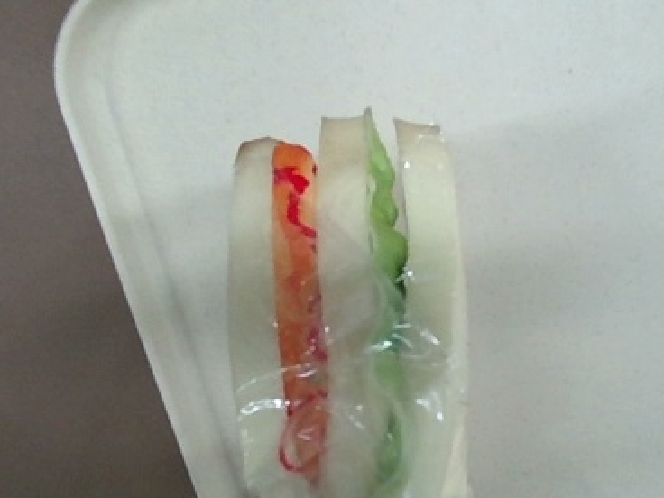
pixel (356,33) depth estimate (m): 0.223
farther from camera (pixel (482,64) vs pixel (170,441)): pixel (170,441)
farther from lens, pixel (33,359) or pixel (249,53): pixel (33,359)
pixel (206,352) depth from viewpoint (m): 0.253
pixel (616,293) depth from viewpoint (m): 0.220
